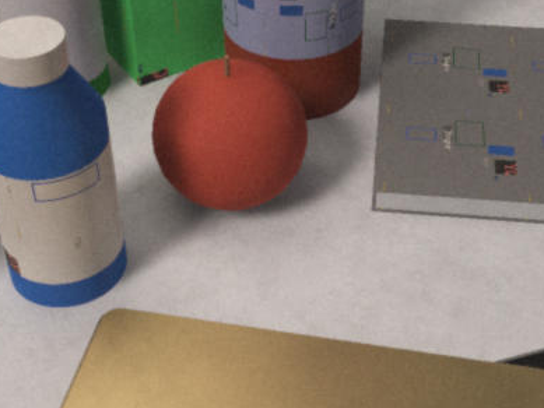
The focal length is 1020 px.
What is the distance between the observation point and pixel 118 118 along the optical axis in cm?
55.3

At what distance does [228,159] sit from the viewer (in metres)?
0.45

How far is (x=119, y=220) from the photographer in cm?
44.8

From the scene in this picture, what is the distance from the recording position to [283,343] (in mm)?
418

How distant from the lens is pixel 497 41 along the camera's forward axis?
22.90 inches

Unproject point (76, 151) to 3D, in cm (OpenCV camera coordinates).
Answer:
(-7.7, -2.1, 39.9)

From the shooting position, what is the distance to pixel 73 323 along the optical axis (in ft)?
1.46

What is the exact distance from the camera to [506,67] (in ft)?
1.84

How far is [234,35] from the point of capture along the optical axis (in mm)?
532

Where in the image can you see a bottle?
(49, 166)

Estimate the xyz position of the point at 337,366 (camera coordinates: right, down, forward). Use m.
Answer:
(0.026, 0.065, 0.409)
